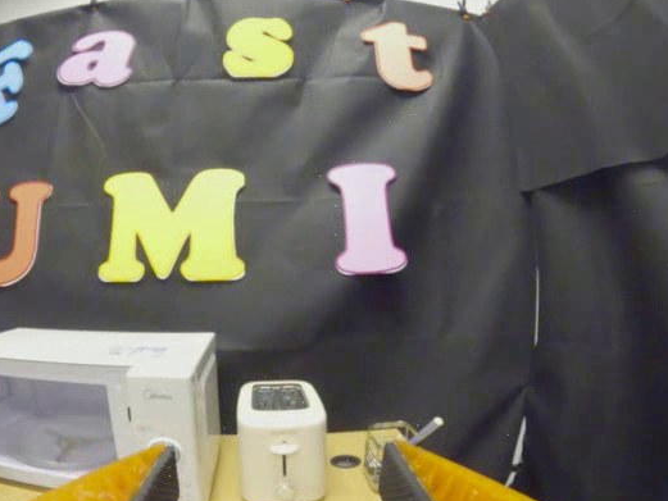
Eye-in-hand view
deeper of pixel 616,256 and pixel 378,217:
pixel 378,217
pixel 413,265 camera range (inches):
38
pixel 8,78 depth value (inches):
32
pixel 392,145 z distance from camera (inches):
40
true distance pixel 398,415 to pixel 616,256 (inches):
25
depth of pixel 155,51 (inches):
38
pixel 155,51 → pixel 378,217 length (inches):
32
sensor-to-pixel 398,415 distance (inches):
36
